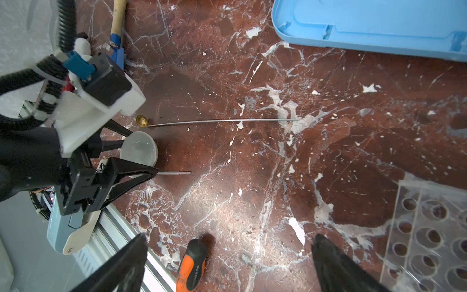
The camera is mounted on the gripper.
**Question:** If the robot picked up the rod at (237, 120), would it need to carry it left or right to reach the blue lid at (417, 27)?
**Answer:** Right

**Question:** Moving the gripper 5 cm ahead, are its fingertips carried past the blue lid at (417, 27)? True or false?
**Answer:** False

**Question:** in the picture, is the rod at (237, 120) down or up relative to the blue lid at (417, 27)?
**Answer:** Down

